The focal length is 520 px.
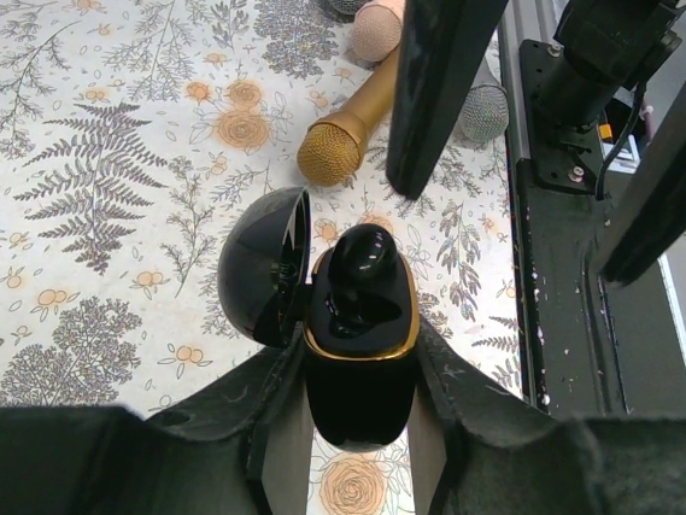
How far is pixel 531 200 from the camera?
0.447 m

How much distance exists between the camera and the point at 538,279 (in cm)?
40.7

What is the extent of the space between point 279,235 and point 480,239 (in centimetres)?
34.1

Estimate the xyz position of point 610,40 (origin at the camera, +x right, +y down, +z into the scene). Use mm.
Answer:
(208, -169, 390)

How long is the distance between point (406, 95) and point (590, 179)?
1.455 ft

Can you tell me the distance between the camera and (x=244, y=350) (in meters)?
0.344

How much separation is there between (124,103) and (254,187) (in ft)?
0.436

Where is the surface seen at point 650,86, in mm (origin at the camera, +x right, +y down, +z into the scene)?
(338, -188, 550)

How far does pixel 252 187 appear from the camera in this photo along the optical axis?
40.9cm

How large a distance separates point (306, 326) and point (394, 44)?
1.437 feet

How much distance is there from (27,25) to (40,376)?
319mm

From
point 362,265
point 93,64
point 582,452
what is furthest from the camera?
point 93,64

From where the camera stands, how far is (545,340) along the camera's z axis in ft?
1.247

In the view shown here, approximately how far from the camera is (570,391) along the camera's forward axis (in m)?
0.363

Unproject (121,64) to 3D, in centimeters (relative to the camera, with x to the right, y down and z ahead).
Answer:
(-19.0, -16.6, 45.2)

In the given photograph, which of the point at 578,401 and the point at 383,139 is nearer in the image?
the point at 578,401

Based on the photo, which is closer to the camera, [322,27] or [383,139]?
[383,139]

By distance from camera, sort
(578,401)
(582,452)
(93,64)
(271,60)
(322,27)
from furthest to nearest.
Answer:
1. (322,27)
2. (271,60)
3. (93,64)
4. (578,401)
5. (582,452)

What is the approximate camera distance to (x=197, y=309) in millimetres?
352

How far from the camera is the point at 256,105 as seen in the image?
0.452m

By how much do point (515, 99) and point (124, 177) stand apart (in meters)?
0.370

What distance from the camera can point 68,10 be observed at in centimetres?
47.4
